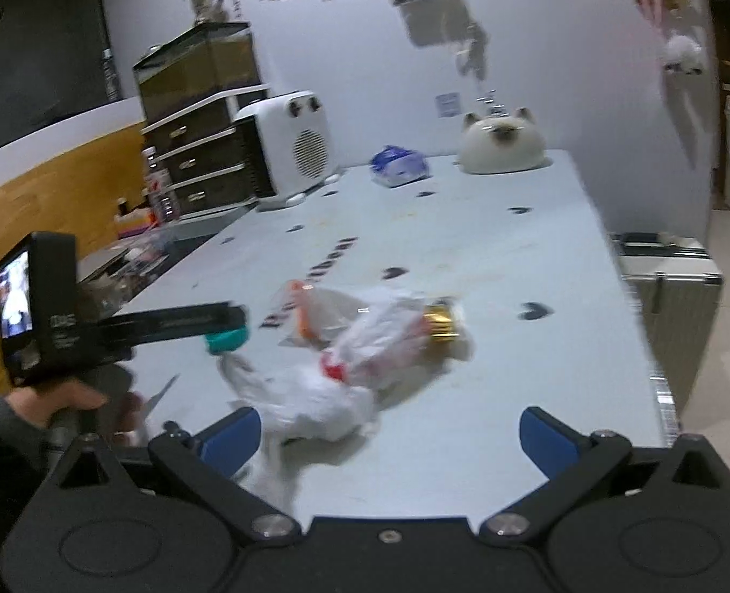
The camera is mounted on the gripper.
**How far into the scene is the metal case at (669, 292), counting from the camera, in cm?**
about 65.1 cm

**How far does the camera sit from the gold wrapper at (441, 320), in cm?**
about 30.3 cm

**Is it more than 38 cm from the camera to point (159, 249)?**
yes

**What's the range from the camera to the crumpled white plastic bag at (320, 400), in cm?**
about 23.8 cm

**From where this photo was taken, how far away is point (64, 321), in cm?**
about 17.0 cm

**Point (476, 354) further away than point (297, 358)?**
no

